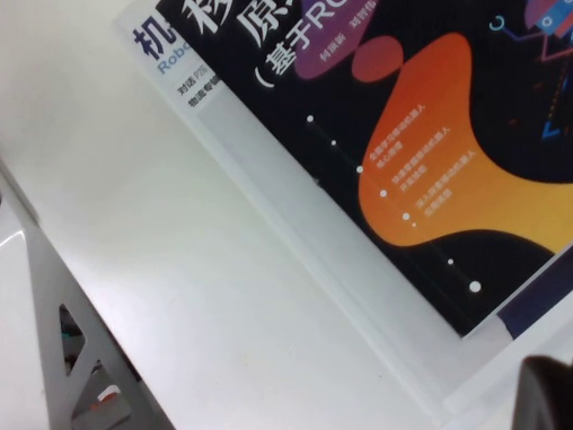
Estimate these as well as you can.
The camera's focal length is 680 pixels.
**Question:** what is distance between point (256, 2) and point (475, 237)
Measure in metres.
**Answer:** roughly 0.170 m

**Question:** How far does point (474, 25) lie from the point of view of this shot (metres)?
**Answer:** roughly 0.313 m

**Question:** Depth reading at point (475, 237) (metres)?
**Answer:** roughly 0.302 m

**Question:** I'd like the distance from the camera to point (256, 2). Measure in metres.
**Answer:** roughly 0.366 m

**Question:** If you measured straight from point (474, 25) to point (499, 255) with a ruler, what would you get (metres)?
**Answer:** roughly 0.105 m

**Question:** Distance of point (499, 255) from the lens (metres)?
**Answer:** roughly 0.296 m

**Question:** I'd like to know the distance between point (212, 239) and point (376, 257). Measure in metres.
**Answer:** roughly 0.114 m

